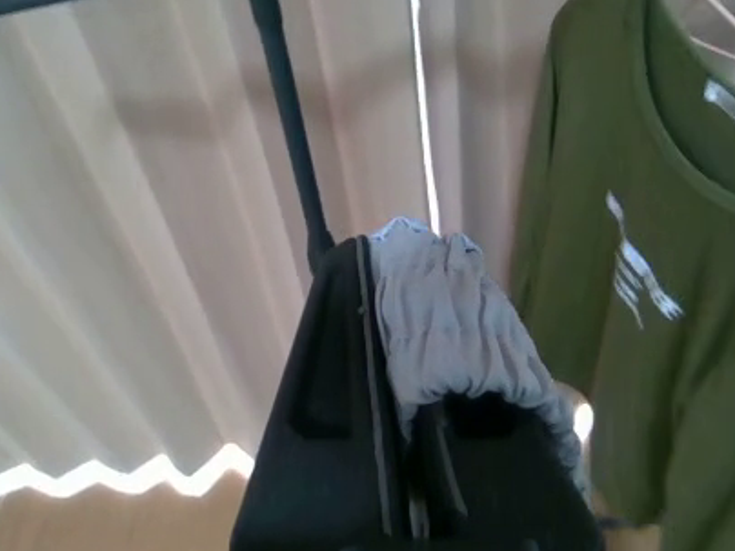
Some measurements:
The surface at (288, 197) sits 85.5 centimetres from the camera.
Measured from the camera, the surface at (533, 279) is 83.5 centimetres away.
The range from the camera to the surface at (714, 546) is 55.8 centimetres.
In this image, the depth of the surface at (46, 368) is roughly 110.5 centimetres.
The distance from the camera to the surface at (612, 470) is 75.0 centimetres.
